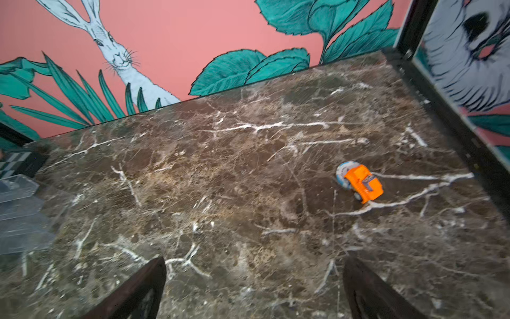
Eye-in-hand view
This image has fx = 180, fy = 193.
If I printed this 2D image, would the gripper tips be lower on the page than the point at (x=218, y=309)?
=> No
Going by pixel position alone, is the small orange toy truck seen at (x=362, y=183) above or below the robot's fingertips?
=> Above
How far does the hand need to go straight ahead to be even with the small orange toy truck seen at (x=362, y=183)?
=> Around 137 millimetres
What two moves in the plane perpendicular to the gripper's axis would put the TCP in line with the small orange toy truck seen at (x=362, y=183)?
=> 142 millimetres to the right and 38 millimetres down
